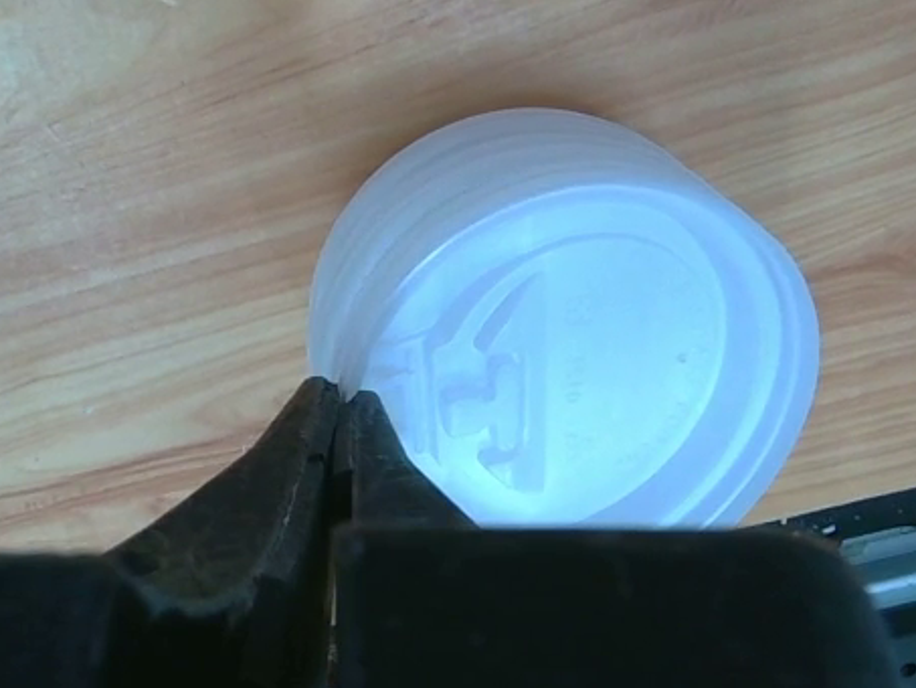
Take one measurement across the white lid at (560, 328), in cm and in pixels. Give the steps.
Physical size ≈ 10.5 cm
Opposite edges: (370, 180), (765, 488)
Size in pixels = sqrt((765 - 370)^2 + (488 - 180)^2) = 501 px
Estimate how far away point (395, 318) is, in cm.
15.7
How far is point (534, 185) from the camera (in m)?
0.155
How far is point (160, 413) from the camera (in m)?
0.214
